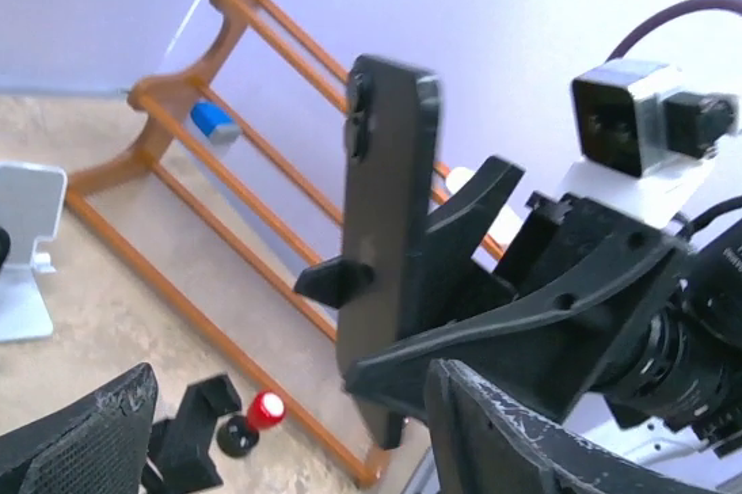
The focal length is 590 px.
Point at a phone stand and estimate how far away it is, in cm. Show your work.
Location: (22, 201)
Edges: (6, 341), (22, 163)
Size in the image = sqrt((22 - 6)^2 + (341 - 163)^2) = 179 px
Actual size: about 15.7 cm
Distance = focal length * actual size / size in the image = 590 * 15.7 / 179 = 51.7 cm
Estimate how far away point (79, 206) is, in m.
0.653
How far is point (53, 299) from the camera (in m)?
0.575
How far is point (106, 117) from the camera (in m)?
0.845
